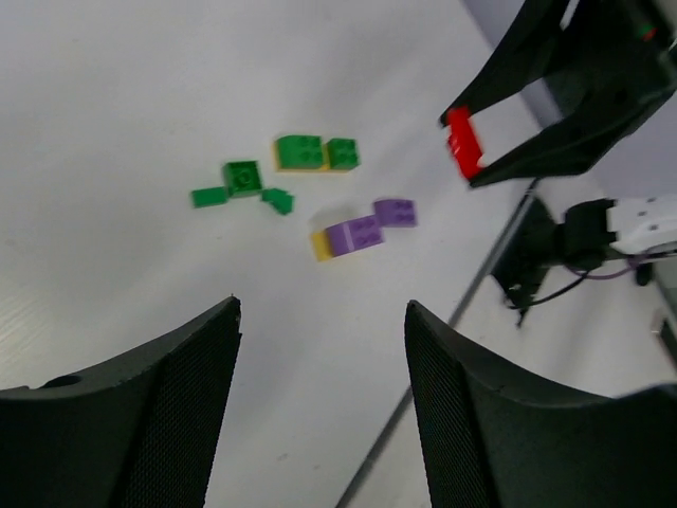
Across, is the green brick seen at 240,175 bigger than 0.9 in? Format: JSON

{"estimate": true}

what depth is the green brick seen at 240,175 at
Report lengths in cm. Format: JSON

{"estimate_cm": 41.1}

